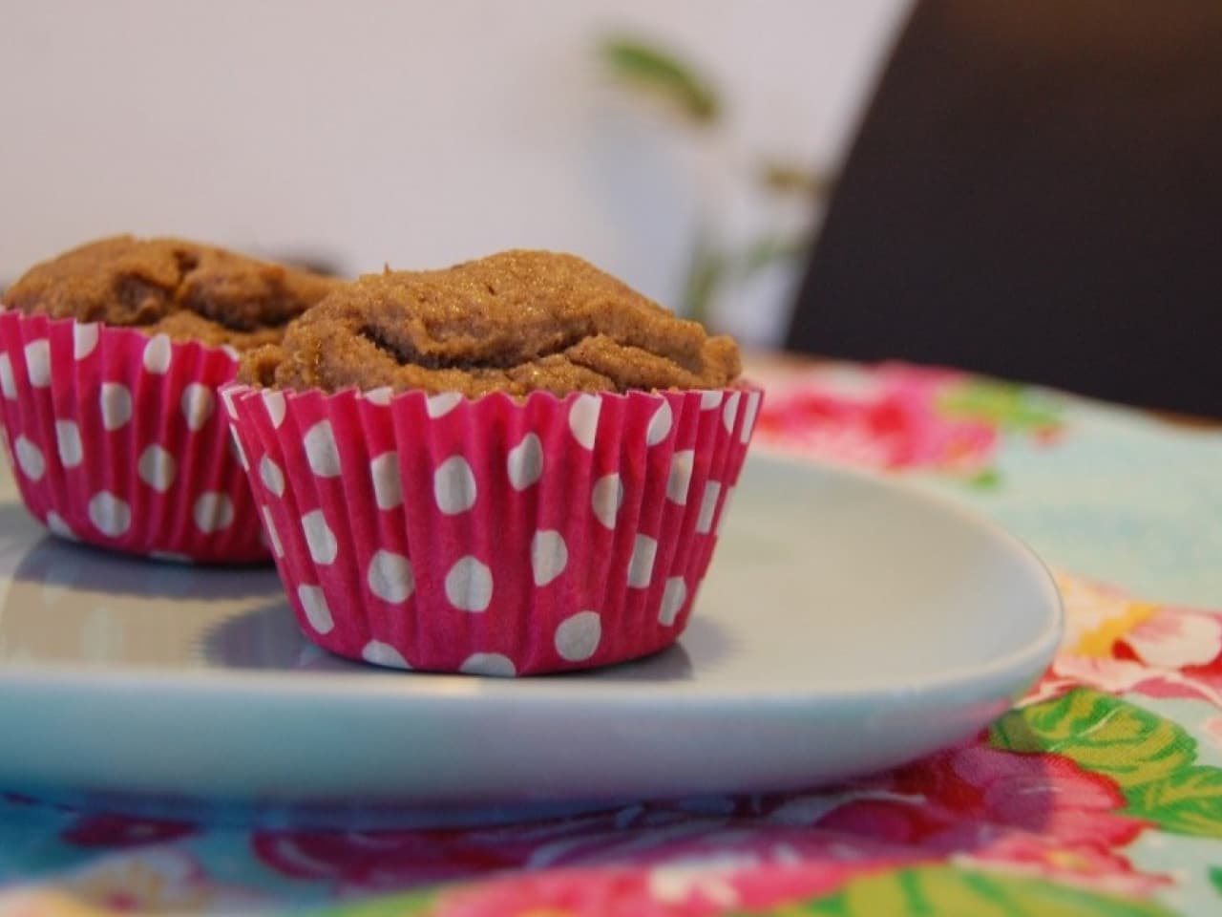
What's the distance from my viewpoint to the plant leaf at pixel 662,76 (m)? 0.82 m
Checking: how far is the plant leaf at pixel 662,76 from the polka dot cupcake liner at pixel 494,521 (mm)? 557 mm
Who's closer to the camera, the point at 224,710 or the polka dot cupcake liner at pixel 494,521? the point at 224,710
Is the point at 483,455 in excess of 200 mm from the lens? yes
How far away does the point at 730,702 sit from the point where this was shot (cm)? 25 cm
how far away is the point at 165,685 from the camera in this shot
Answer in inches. 10 in
